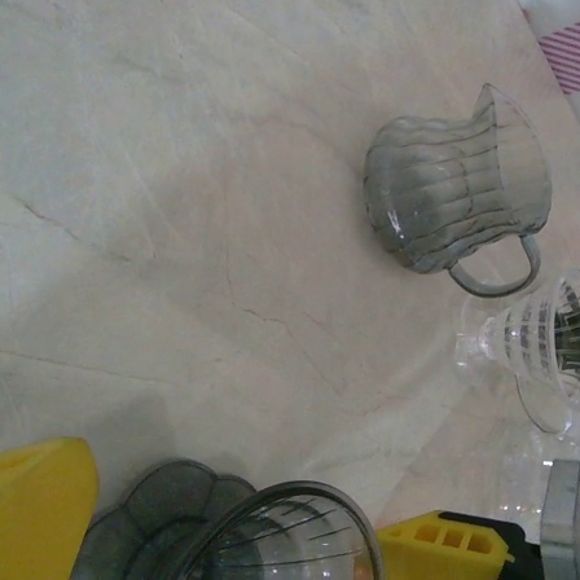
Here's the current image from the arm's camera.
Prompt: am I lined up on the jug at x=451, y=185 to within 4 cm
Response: No.

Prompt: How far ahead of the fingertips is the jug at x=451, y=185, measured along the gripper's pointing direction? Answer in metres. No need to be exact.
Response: 0.22

